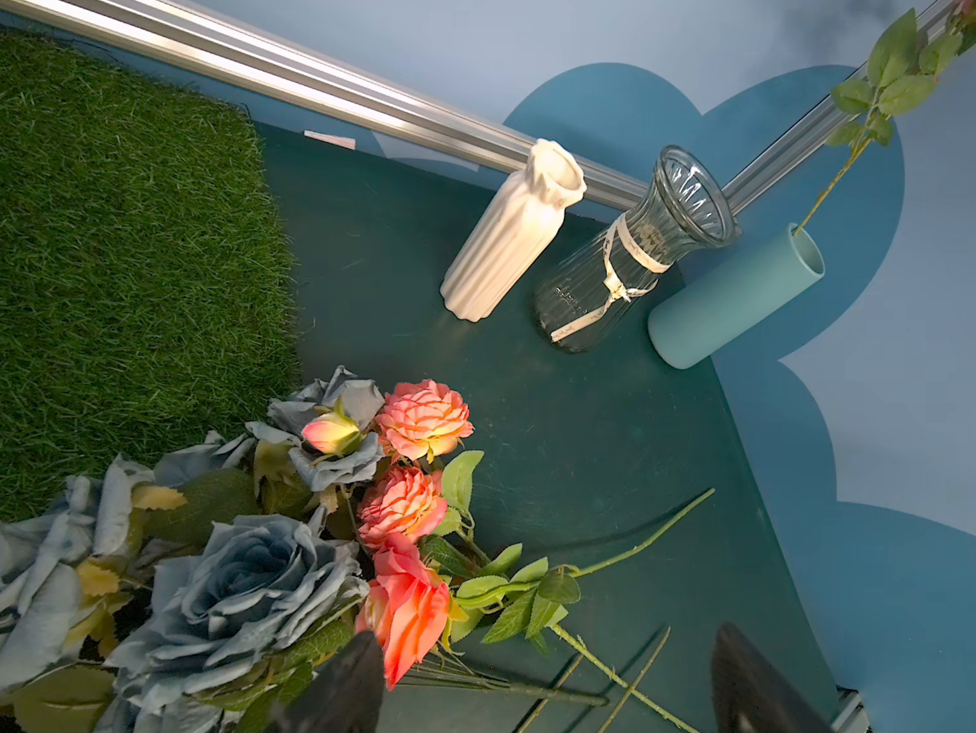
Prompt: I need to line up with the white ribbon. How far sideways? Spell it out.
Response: Three inches to the right.

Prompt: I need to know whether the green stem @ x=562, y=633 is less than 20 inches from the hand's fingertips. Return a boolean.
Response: True

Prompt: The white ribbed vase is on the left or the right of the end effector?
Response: Left.

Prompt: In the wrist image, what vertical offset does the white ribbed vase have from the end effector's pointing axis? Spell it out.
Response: Two inches up.

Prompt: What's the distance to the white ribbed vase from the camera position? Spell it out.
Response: Thirteen inches.

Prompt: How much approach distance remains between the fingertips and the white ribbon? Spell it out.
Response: Fourteen inches.

